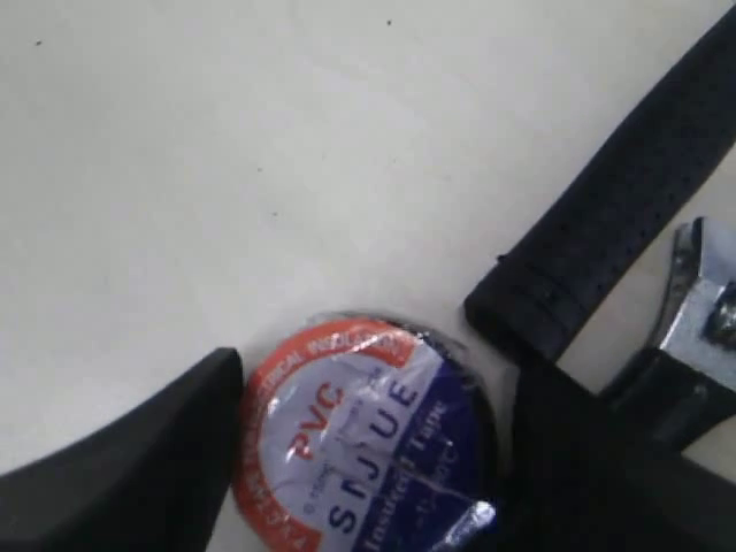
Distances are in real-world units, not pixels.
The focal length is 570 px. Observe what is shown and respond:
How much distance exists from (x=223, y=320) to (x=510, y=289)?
0.07m

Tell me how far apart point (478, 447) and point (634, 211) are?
0.216 ft

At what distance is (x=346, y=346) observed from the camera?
115 mm

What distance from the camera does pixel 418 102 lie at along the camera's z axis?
0.482ft

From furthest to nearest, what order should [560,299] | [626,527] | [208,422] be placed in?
[560,299], [208,422], [626,527]

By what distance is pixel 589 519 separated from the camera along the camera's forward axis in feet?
0.28

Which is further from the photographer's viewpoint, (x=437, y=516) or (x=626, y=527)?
(x=437, y=516)

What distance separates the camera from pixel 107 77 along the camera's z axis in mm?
147

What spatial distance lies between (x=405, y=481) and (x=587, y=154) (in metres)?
0.09

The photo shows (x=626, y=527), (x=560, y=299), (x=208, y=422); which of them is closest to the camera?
(x=626, y=527)

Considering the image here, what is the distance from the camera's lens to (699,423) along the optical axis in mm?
126

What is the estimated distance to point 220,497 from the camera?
0.11 meters

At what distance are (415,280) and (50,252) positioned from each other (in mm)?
88

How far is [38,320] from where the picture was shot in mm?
134

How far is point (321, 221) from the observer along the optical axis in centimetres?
14.0

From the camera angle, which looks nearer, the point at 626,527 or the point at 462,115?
the point at 626,527

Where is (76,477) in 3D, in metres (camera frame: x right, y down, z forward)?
(-0.034, 0.027, 0.068)

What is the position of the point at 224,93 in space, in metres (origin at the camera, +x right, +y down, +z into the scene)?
(-0.037, -0.041, 0.146)

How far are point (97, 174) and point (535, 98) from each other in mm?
112

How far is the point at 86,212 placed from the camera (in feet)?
0.46

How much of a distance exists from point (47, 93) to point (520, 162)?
121 mm

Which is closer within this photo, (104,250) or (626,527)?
(626,527)

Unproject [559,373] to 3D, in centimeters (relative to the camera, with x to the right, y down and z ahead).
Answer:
(3.7, 2.3, 10.8)
